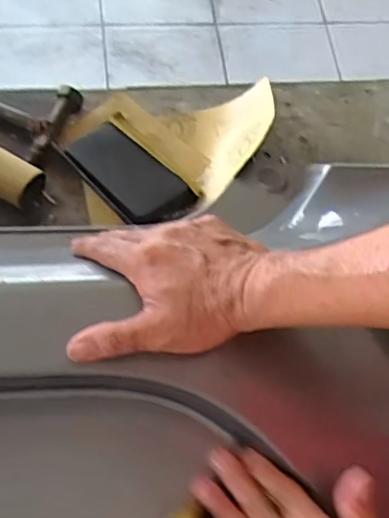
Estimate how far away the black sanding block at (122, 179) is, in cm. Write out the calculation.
Edges: (88, 133), (173, 219)
True size ≈ 12.7 cm
Size in the image = √((173 − 88)² + (219 − 133)²) = 121 px
Focal length ≈ 580 px
Distance = focal length × true size ÷ size in the image = 580 × 12.7 ÷ 121 = 60.9 cm
